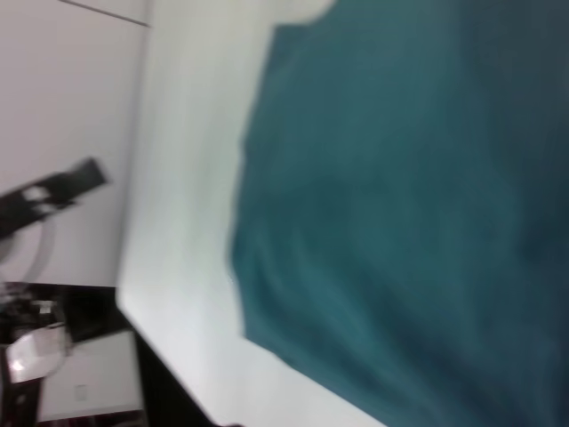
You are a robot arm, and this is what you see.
The distance from the surface at x=299, y=142 to the surface at x=330, y=113 is 38 millimetres.
The camera sees the shirt at pixel x=400, y=223 at a depth of 293 millimetres.
Relative to the camera, the surface at x=548, y=346 sits at a depth of 211 millimetres.
The estimated depth of the surface at x=492, y=266 from the camera is 238 millimetres.
